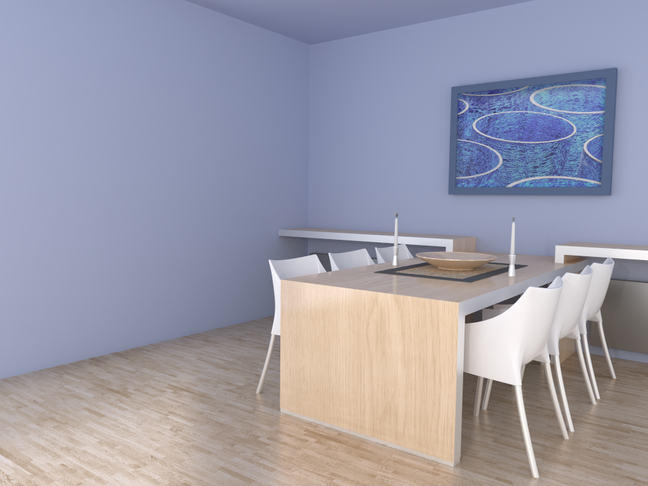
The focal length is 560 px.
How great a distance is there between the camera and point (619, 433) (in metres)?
2.80

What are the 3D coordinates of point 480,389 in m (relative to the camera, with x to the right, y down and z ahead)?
(0.82, 0.77, 2.95)

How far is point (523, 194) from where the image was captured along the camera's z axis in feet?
14.5

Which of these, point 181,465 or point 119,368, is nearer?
point 181,465

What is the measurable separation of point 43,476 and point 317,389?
127 cm

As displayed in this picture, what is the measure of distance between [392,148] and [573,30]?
1731mm

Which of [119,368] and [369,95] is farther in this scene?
[369,95]

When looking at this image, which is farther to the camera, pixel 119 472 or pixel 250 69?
pixel 250 69

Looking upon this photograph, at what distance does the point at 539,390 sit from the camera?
3417mm

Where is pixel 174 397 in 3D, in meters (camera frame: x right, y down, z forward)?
(-0.86, 0.89, 3.21)

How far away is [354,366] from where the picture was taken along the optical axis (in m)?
2.71

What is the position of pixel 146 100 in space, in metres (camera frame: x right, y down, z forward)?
(-1.33, -1.07, 4.22)

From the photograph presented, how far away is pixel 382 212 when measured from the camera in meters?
5.29

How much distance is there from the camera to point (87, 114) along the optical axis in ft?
12.6

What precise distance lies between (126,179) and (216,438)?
7.26 ft

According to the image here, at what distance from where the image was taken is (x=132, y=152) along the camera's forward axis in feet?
13.6

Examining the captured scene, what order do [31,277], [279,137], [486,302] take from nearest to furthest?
[486,302] < [31,277] < [279,137]

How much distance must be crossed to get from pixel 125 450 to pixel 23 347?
1.50 metres

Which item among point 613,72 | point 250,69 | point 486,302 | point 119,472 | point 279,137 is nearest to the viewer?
point 119,472

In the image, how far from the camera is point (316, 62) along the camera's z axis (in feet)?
18.6

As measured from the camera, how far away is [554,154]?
14.0 ft

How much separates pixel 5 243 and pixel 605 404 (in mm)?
3703

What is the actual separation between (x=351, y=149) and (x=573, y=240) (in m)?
2.20
